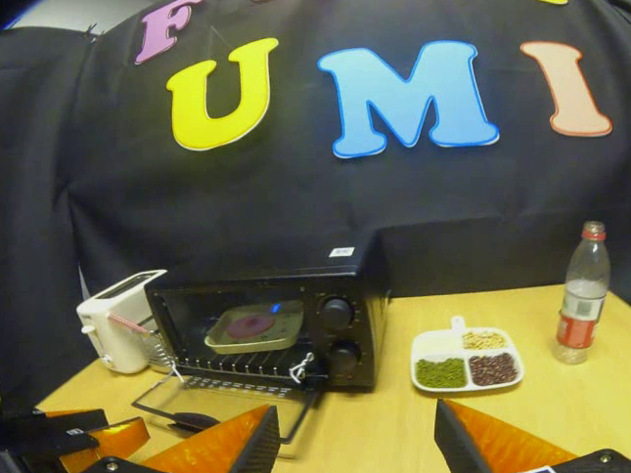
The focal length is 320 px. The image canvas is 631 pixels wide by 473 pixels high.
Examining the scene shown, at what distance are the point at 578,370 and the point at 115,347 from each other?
29.01 inches

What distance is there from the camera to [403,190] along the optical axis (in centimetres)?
52.8

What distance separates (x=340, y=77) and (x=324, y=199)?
10.92 inches

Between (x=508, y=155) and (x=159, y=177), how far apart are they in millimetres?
752

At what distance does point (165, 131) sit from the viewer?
670 mm

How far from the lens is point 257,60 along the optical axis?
1.886ft

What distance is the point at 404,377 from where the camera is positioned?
355 millimetres

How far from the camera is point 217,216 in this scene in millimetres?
666

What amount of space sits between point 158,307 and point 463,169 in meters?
0.556

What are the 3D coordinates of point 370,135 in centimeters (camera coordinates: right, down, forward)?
(9.2, -20.7, 52.7)

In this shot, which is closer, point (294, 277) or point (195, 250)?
point (294, 277)

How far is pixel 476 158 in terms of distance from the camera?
1.572ft

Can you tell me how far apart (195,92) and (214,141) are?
0.168m

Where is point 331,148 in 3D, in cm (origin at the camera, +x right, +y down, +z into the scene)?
(2.5, -18.6, 55.6)

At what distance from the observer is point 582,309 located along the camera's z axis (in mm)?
234

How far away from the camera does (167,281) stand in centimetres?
41.8

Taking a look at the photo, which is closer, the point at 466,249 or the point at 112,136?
the point at 466,249

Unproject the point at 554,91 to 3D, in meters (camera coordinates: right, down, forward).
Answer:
(0.439, -0.350, 0.413)

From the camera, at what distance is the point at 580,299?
0.237 metres

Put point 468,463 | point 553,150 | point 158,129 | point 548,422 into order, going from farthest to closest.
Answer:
point 158,129
point 553,150
point 548,422
point 468,463

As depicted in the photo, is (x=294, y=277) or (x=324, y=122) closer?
(x=294, y=277)

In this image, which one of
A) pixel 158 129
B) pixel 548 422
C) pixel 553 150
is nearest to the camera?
pixel 548 422

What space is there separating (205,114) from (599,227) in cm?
73.0
